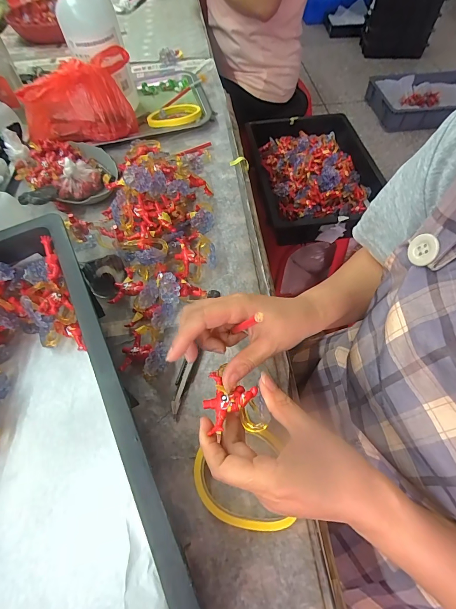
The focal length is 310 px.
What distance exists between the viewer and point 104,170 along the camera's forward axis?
51.1cm

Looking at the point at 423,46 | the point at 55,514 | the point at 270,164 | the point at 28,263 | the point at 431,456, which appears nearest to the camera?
the point at 431,456

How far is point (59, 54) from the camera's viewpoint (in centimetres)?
76.0

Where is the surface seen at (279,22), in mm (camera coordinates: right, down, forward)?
(135, -735, 817)

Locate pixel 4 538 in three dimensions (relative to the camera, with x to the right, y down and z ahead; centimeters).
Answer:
(-19.2, 20.1, 26.8)

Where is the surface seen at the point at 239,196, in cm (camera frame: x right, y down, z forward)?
(1.7, -16.9, 48.9)

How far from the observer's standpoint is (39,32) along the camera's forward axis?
2.559 ft

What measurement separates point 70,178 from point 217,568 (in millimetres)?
521

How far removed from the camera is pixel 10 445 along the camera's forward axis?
1.009 ft

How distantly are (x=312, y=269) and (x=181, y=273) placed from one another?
0.777 m

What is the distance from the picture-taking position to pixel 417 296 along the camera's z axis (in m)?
0.235

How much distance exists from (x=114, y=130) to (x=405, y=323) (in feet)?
1.799

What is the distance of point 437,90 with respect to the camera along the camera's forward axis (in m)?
1.718

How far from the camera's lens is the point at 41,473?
0.292 metres

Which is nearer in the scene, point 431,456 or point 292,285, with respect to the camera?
point 431,456

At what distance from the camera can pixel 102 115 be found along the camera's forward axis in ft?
1.705

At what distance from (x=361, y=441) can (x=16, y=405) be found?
1.241ft

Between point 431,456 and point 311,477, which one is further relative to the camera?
point 431,456

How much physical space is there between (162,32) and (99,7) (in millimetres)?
404

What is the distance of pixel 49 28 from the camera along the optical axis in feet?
2.532

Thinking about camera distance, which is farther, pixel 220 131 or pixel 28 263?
pixel 220 131

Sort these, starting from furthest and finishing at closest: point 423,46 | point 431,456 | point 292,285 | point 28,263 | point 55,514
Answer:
point 423,46, point 292,285, point 28,263, point 55,514, point 431,456

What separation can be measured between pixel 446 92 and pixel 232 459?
89.19 inches
